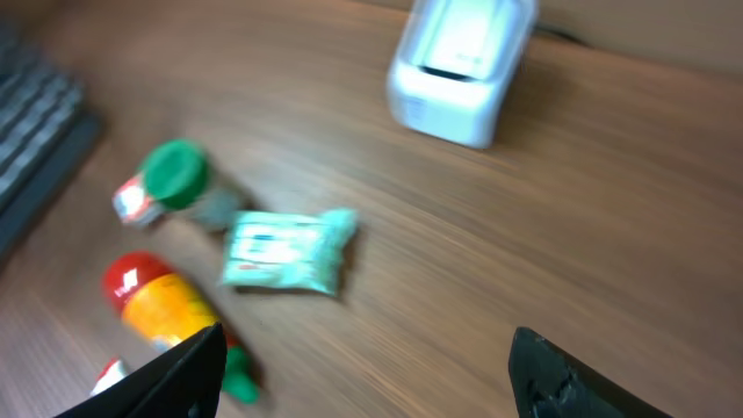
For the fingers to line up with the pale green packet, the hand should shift 7.8 centimetres to the left.
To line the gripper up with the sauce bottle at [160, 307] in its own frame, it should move 17.7 centimetres to the left and 13.7 centimetres down.
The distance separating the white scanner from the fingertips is 30.9 centimetres.
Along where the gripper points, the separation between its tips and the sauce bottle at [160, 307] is 18.1 centimetres.
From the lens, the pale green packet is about 33.9 centimetres away.
